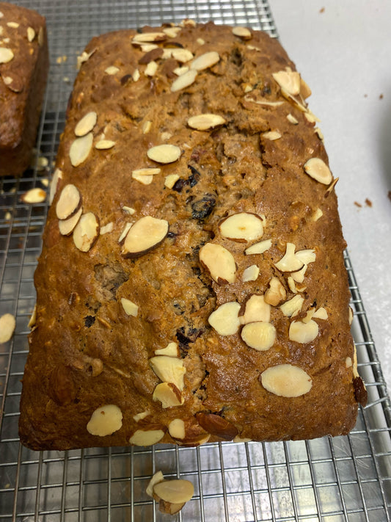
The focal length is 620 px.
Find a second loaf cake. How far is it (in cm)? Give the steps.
Pixel: (190, 252)
Edge pixels: (184, 443), (196, 26)
Span in pixels = sqrt((196 - 184)**2 + (443 - 26)**2) = 417 px
Real span ~ 17.0 cm
Distance = focal length * real span / span in pixels = 620 * 17.0 / 417 = 25.3 cm
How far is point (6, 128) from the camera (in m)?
0.332
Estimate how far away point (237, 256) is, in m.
0.248
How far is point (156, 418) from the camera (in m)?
0.239
